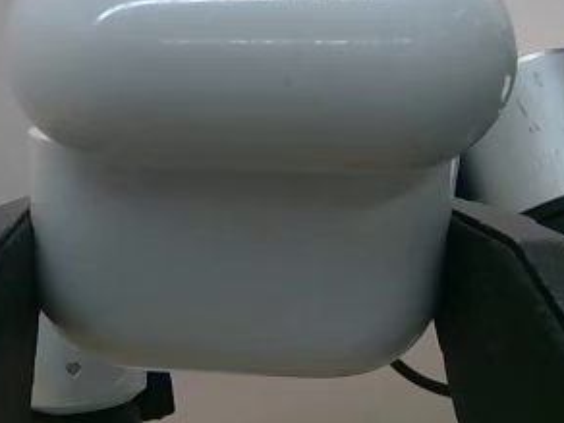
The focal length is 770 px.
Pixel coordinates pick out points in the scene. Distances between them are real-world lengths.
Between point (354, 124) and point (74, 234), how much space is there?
34 mm

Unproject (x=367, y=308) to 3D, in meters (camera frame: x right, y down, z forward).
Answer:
(0.010, 0.011, 0.091)

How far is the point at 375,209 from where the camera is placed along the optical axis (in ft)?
0.285

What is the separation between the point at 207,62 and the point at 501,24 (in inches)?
1.13

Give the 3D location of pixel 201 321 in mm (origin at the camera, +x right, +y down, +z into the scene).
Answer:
(-10, 13, 91)

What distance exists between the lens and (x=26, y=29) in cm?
7.2

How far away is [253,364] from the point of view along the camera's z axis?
0.093 meters

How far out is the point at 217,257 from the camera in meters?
0.088

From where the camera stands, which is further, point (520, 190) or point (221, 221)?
point (520, 190)

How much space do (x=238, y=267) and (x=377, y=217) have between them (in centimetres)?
1.7

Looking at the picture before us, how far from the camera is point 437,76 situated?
0.242ft

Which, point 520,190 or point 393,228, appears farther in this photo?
point 520,190

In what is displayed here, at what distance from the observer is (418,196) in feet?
0.284

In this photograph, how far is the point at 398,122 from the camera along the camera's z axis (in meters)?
0.075

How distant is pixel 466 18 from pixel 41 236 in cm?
5.2

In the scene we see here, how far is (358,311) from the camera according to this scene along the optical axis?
91 millimetres

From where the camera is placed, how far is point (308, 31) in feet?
0.238

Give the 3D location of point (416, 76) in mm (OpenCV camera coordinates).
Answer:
(12, -13, 73)

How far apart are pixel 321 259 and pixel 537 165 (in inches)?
7.13
